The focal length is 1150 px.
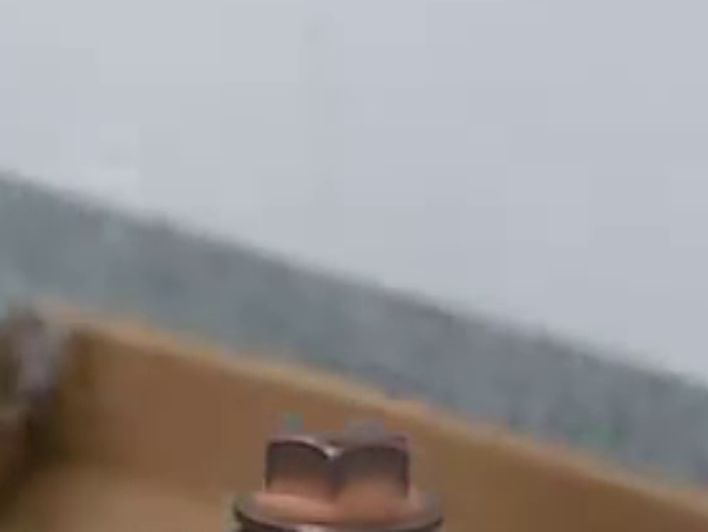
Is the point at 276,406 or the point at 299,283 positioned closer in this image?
the point at 276,406

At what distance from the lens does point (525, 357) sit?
0.358 meters

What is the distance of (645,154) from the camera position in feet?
1.062

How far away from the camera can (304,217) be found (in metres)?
0.372

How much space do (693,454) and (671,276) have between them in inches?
2.10

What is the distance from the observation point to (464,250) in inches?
14.20

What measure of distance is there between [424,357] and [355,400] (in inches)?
3.65

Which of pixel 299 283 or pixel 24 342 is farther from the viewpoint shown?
pixel 299 283

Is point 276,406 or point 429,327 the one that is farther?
point 429,327

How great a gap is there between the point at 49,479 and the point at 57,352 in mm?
37

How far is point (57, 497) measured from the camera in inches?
11.18

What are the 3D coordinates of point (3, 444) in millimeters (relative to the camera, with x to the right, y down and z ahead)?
(-81, 41, 267)

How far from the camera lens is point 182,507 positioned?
285 mm

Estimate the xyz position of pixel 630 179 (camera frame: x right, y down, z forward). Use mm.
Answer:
(79, -25, 330)

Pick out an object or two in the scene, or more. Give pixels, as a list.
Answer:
- bolt (337, 477)

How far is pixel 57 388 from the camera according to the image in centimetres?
27.9

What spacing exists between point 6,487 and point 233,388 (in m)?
0.061

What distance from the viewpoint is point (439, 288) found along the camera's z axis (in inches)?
14.63
